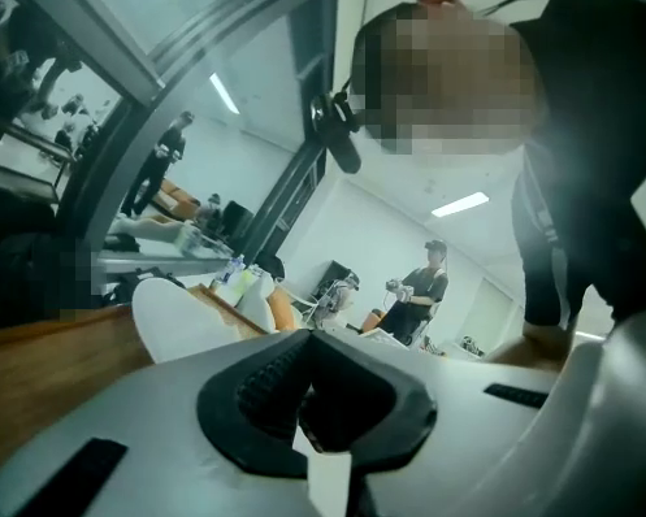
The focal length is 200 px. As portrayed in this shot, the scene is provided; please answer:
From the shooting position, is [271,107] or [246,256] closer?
[246,256]

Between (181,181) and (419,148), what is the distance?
5.025 meters

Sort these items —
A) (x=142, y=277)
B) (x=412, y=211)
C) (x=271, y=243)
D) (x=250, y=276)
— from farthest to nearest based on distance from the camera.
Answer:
(x=412, y=211) > (x=271, y=243) > (x=250, y=276) > (x=142, y=277)

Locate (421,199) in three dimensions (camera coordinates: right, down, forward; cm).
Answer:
(189.0, -108.4, 342.8)

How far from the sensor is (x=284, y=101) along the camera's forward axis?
2671 millimetres

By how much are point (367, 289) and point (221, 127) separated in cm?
517.4

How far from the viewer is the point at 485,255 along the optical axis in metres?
3.825

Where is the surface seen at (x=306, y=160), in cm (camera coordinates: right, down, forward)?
(-18.7, -115.3, 211.3)

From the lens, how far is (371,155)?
301.1 cm

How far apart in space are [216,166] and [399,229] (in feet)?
14.541

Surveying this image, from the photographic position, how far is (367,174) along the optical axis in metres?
3.639

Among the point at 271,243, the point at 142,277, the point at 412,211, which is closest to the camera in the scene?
the point at 142,277

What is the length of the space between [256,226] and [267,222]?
128mm

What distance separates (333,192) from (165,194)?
3817 mm

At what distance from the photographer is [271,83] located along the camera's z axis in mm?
2339

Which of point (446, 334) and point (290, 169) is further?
point (446, 334)

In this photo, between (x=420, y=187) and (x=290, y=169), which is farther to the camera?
(x=420, y=187)

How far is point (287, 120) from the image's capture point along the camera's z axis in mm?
3126

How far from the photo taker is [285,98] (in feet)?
8.419

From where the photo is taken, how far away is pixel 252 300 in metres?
1.308

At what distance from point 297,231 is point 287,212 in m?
0.439

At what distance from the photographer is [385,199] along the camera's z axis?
13.360 ft

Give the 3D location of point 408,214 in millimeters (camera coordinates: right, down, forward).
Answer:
(1906, -931, 4104)
